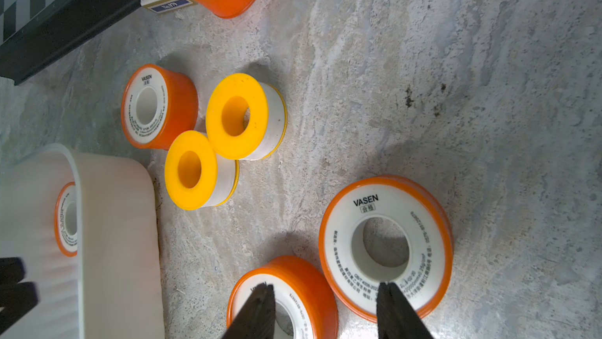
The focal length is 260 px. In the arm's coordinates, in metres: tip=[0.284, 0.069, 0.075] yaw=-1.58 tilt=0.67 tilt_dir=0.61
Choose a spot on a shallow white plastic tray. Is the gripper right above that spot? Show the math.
Shallow white plastic tray: at (89, 337)
Spot straight below the gripper: (363, 252)
Offset right in the image ~ -0.189 m
Offset up in the image ~ -0.070 m
Image right, in the arm's axes = (cos(yaw), sin(yaw)) = (cos(-1.58), sin(-1.58)) = (-0.009, -1.000)
Image up, in the arm's axes = (-sin(yaw), cos(yaw)) = (1.000, -0.009)
Move = offset right * image right + offset up * image up = -0.189 * (-0.009, -1.000) + (-0.070) * (1.000, -0.009) = (-0.068, 0.190) m
Goal = tip + move = (0.284, 0.069) + (-0.068, 0.190) = (0.216, 0.259) m
Distance to move = sqrt((-0.068)**2 + 0.190**2) = 0.202 m
Lined up (within 0.02 m)? 0.202 >= 0.02, so no
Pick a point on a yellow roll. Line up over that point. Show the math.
Yellow roll: at (201, 176)
Spot straight below the gripper: (363, 252)
Offset right in the image ~ -0.120 m
Offset up in the image ~ 0.037 m
Image right, in the arm's axes = (cos(yaw), sin(yaw)) = (cos(-1.58), sin(-1.58)) = (-0.009, -1.000)
Image up, in the arm's axes = (-sin(yaw), cos(yaw)) = (1.000, -0.009)
Move = offset right * image right + offset up * image up = -0.120 * (-0.009, -1.000) + 0.037 * (1.000, -0.009) = (0.038, 0.120) m
Goal = tip + move = (0.284, 0.069) + (0.038, 0.120) = (0.322, 0.189) m
Distance to move = sqrt(0.038**2 + 0.120**2) = 0.126 m
Lined up before moving (within 0.02 m)? 0.126 >= 0.02, so no
